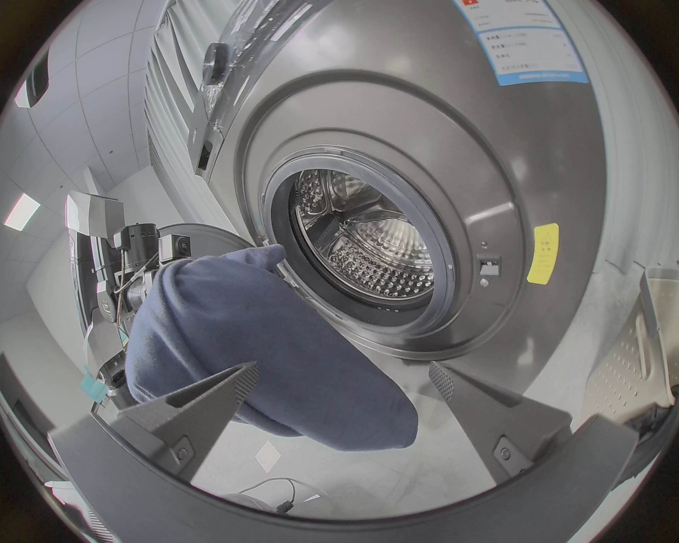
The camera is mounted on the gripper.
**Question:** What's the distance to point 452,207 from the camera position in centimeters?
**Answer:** Somewhere near 13.4cm.

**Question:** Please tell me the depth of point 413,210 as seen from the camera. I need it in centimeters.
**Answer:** It's 15.1cm away.

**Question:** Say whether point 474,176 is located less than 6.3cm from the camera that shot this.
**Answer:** no

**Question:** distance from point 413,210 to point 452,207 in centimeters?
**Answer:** Around 3.3cm.

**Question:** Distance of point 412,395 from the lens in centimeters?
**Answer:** Roughly 45.4cm from the viewpoint.

